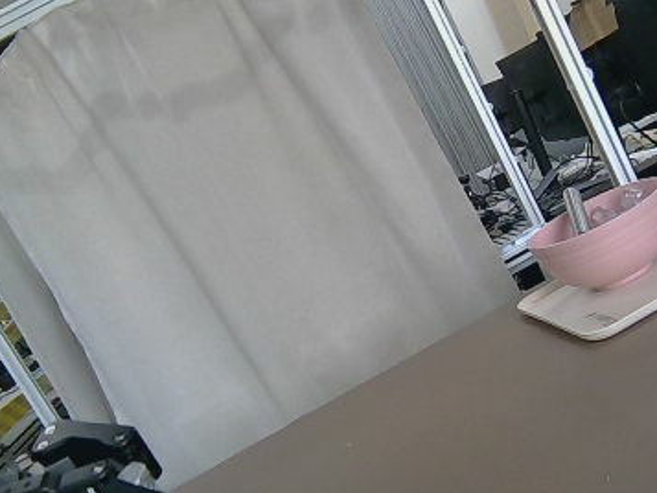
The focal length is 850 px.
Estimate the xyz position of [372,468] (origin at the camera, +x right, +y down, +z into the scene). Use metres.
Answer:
(0.050, 0.254, 0.959)

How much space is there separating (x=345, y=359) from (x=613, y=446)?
122.0cm

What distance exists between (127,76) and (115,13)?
0.129m

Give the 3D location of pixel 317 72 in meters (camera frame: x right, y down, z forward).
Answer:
(-0.021, -0.373, 1.887)

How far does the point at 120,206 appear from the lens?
185.9 centimetres

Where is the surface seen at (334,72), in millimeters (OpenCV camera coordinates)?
(14, -376, 1897)

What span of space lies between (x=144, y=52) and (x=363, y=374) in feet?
2.726

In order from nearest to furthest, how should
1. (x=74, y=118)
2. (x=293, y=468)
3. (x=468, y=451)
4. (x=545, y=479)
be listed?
(x=545, y=479)
(x=468, y=451)
(x=293, y=468)
(x=74, y=118)

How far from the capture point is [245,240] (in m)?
1.884

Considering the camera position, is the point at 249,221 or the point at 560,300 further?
the point at 249,221

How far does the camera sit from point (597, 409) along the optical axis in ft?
2.603

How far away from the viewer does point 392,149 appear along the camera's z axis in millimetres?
1908

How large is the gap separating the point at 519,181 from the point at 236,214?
0.649 meters

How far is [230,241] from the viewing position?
6.169ft

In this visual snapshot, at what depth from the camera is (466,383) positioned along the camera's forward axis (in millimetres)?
1062

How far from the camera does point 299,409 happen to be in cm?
189.5

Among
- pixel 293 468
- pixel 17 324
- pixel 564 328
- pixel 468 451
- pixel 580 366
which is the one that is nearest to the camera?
pixel 468 451

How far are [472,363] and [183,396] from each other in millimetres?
919

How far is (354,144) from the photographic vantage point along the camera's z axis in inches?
74.29

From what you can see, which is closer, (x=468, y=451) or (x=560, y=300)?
(x=468, y=451)

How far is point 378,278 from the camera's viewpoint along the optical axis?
1.909m

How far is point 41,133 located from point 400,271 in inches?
31.71

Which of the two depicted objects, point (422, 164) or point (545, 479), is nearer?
point (545, 479)
